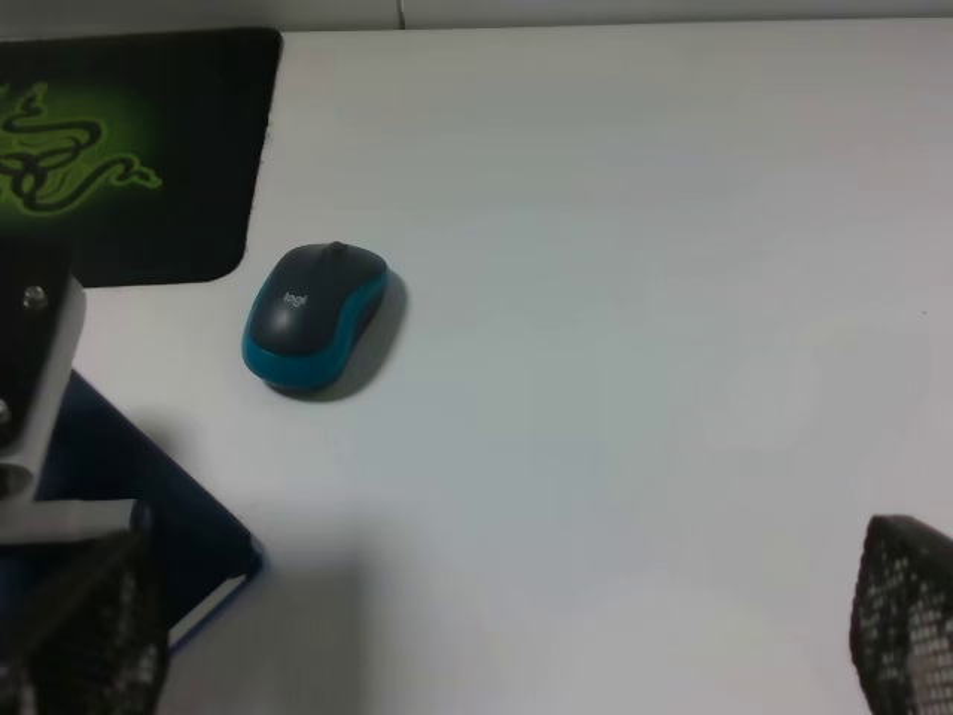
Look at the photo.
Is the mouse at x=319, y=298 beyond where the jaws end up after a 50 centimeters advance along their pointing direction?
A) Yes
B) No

B

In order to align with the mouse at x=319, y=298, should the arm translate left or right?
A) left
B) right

A

